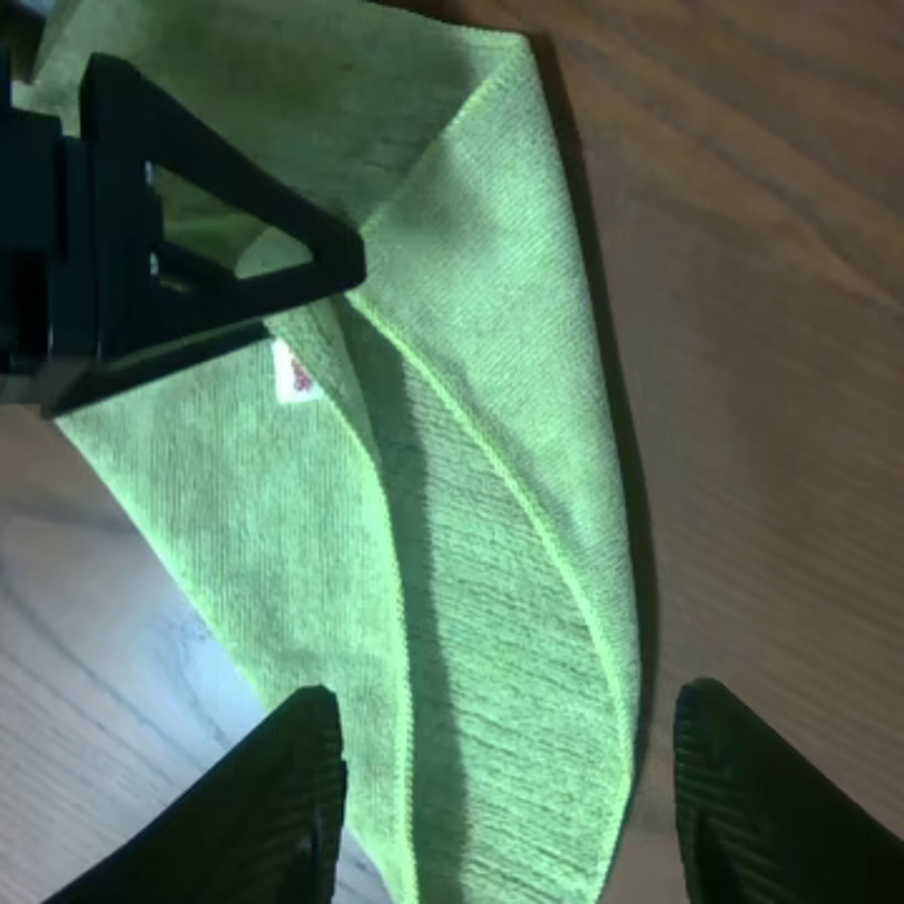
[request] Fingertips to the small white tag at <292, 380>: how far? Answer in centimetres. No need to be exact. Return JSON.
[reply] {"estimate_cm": 21}
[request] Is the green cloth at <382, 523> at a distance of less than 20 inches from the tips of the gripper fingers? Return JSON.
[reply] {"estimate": true}
